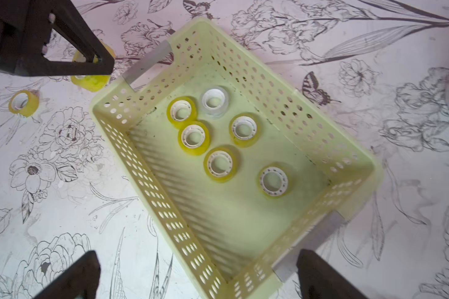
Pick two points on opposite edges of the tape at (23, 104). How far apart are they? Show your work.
Real span ≈ 5.5 cm
Edge pixels: (12, 96), (34, 111)
Apparent span = √((34 - 12)² + (111 - 96)²) = 27 px
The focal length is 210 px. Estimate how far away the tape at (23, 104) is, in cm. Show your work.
Depth = focal length · real span / apparent span = 210 · 5.5 / 27 = 42.8 cm
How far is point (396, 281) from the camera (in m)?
0.237
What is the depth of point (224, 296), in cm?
22.3
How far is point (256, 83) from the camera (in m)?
0.294
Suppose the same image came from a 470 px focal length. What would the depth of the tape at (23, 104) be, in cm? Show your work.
Depth = focal length · real span / apparent span = 470 · 5.5 / 27 = 95.7 cm
